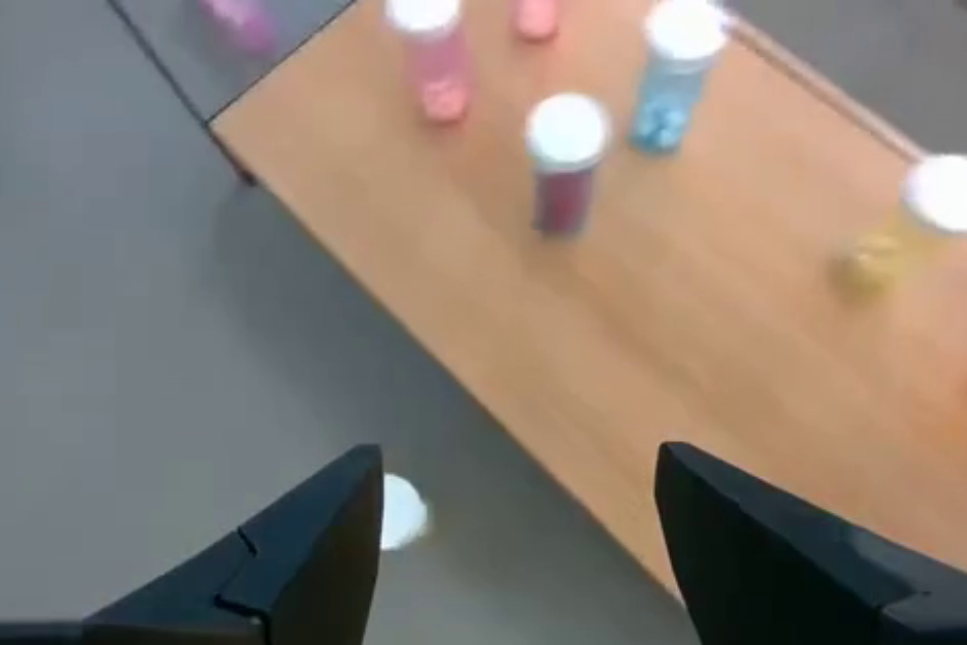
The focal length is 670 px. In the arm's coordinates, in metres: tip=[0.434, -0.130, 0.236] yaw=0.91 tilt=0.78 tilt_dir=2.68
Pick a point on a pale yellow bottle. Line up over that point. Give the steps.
Pale yellow bottle: at (957, 187)
Going straight down, the gripper lands at: (581, 586)
Error right in the picture ≈ 0.124 m
Error up in the picture ≈ 0.104 m
Picture right, in the arm's axes = (cos(yaw), sin(yaw)) = (cos(0.91), sin(0.91)) = (0.614, 0.790)
Picture up, in the arm's axes = (-sin(yaw), cos(yaw)) = (-0.790, 0.614)
Move = error right × picture right + error up × picture up = 0.124 × (0.614, 0.790) + 0.104 × (-0.790, 0.614) = (-0.006, 0.162) m
New position = tip + move = (0.434, -0.130) + (-0.006, 0.162) = (0.428, 0.032) m
Distance to move = √((-0.006)² + 0.162²) = 0.162 m
Lined up to begin with (within 0.02 m)? 0.162 ≥ 0.02, so no
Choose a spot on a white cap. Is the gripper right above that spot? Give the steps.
White cap: at (569, 120)
Going straight down, the gripper lands at: (581, 586)
Error right in the picture ≈ 0.010 m
Error up in the picture ≈ 0.134 m
Picture right, in the arm's axes = (cos(yaw), sin(yaw)) = (cos(0.91), sin(0.91)) = (0.614, 0.790)
Picture up, in the arm's axes = (-sin(yaw), cos(yaw)) = (-0.790, 0.614)
Move = error right × picture right + error up × picture up = 0.010 × (0.614, 0.790) + 0.134 × (-0.790, 0.614) = (-0.100, 0.090) m
New position = tip + move = (0.434, -0.130) + (-0.100, 0.090) = (0.334, -0.040) m
Distance to move = √((-0.100)² + 0.090²) = 0.135 m
Lined up (within 0.02 m)? 0.135 ≥ 0.02, so no
